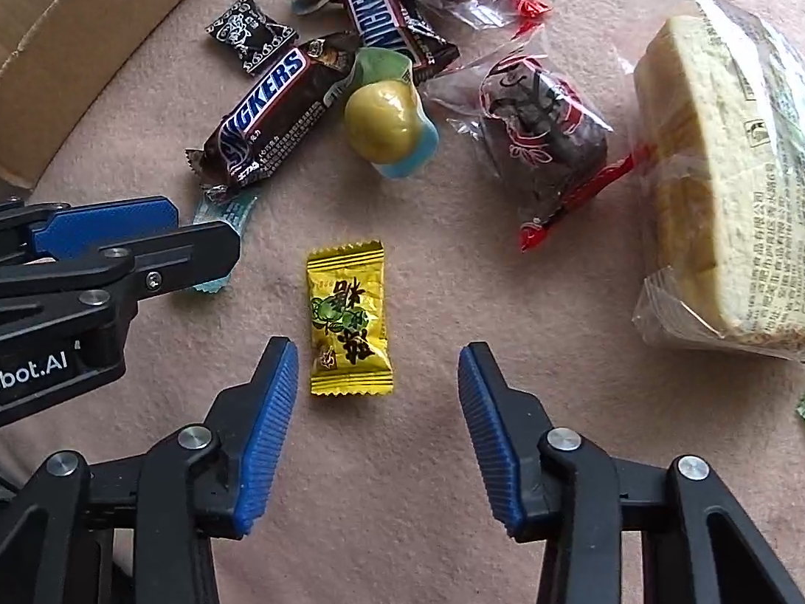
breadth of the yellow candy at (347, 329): 2.4 cm
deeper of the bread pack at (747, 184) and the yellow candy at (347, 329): the yellow candy
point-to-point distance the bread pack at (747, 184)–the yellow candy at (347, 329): 12.3 cm
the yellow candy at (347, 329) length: 4.7 cm
